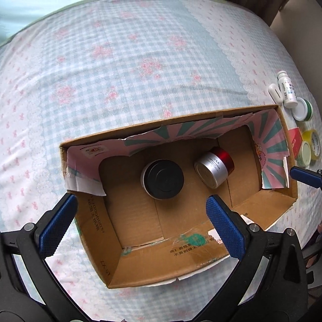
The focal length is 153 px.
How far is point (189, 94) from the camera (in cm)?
25.1
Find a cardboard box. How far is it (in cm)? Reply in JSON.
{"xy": [103, 253], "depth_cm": 14.3}
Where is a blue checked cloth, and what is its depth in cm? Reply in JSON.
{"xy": [93, 74], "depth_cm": 24.8}
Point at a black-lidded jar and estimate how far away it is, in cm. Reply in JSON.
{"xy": [162, 179], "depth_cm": 18.4}
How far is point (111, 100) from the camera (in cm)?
24.2
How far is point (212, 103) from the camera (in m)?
0.25
